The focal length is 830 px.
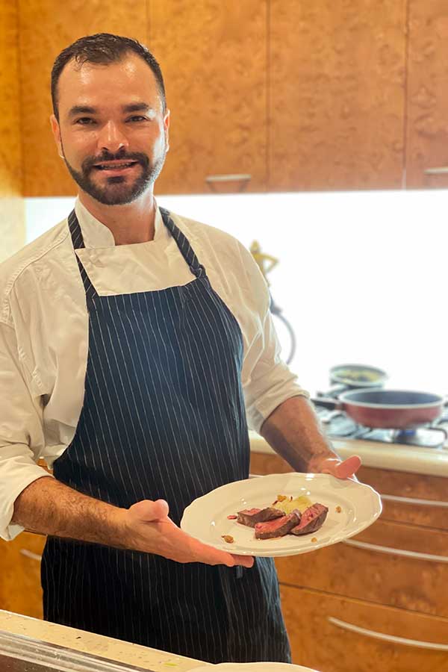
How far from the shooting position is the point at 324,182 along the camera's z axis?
2406 millimetres

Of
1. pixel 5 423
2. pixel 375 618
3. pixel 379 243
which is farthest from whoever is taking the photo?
pixel 379 243

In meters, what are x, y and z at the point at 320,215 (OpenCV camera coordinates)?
(0.34, -0.42, 2.87)

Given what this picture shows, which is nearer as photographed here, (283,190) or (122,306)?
(122,306)

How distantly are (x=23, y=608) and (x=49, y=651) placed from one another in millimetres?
1856

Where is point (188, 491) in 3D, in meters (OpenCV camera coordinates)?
(-0.06, 0.28, 1.50)

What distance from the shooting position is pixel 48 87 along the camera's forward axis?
282 centimetres

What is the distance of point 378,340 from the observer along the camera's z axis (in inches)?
111

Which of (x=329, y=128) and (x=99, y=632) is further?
(x=329, y=128)

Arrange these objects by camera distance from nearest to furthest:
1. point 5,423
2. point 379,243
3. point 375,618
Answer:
point 5,423, point 375,618, point 379,243

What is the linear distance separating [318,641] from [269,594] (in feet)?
2.60

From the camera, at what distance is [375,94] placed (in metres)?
2.29

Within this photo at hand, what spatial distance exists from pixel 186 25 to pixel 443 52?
813mm

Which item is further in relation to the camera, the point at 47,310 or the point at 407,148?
the point at 407,148

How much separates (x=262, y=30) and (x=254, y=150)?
1.14ft

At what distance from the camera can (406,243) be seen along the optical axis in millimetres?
2736

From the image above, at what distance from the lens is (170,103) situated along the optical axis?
2611 millimetres

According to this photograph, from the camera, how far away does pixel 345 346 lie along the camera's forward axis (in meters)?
2.90

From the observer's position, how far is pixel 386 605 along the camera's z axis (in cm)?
218

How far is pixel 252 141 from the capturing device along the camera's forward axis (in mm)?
2496

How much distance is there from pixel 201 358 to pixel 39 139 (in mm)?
1634

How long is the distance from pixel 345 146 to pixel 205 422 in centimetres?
116

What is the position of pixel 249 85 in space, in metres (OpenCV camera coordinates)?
(0.08, -0.75, 2.48)
